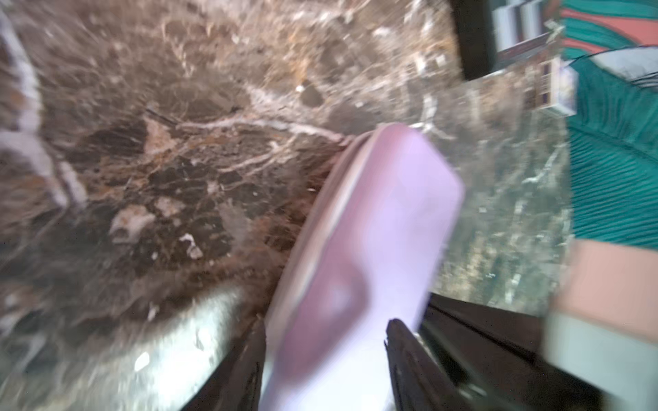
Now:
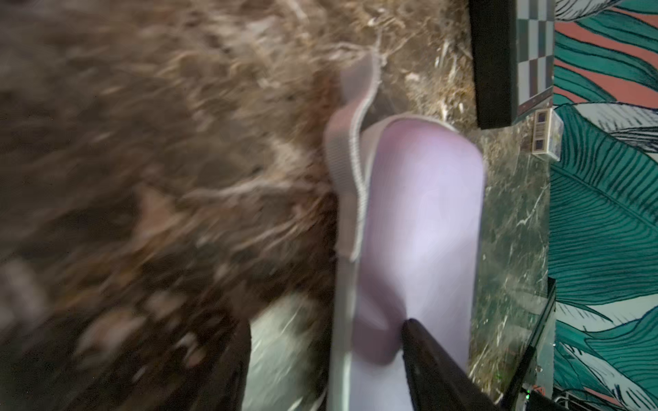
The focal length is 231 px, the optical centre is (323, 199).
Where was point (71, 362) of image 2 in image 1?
[107, 237]
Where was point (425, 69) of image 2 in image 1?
[395, 23]
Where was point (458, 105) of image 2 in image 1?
[436, 57]
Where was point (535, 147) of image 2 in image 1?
[541, 101]
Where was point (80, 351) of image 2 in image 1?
[112, 231]
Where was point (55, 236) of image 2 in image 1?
[90, 147]
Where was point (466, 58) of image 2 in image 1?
[442, 13]
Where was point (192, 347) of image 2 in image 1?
[192, 244]
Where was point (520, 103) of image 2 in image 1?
[502, 49]
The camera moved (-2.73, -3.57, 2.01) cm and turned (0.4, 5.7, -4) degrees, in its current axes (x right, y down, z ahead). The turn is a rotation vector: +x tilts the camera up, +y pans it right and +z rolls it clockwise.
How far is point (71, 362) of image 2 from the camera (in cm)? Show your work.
In image 1: (107, 237)
Lens distortion: small, but non-square pixels can throw off triangulation
Depth by eye ≈ 6.8 cm
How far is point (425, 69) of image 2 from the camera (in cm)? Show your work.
In image 1: (395, 23)
Lens distortion: small, but non-square pixels can throw off triangulation
Depth by eye ≈ 16.8 cm
